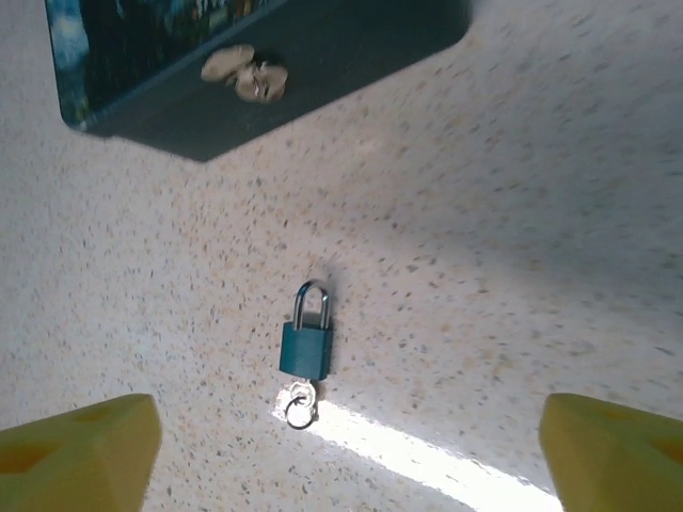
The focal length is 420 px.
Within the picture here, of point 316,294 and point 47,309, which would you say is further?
point 47,309

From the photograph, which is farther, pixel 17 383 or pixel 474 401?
pixel 17 383

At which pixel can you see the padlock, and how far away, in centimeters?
(306,347), 19.8 centimeters

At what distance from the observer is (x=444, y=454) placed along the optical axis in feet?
0.585

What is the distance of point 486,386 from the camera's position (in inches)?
6.77

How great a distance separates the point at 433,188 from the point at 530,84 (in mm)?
56

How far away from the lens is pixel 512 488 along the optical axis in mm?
166

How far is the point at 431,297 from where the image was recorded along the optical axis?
0.601ft

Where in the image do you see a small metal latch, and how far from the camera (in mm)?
(245, 75), 166 mm

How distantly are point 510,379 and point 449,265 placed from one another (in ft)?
0.172

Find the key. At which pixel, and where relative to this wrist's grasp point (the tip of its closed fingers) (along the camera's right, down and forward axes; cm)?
[299,401], offset (-2.3, 3.6, 11.6)

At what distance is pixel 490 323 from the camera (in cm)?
17.2

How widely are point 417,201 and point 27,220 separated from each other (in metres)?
0.315

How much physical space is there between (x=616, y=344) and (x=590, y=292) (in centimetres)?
2.0

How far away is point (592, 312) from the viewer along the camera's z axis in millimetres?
156

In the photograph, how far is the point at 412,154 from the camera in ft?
0.620

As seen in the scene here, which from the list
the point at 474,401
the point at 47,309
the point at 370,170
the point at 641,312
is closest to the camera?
the point at 641,312

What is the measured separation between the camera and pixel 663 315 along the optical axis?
147 millimetres

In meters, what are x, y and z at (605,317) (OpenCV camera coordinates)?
(0.098, 0.021, 0.154)

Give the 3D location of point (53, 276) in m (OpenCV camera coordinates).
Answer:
(-0.215, 0.012, 0.308)
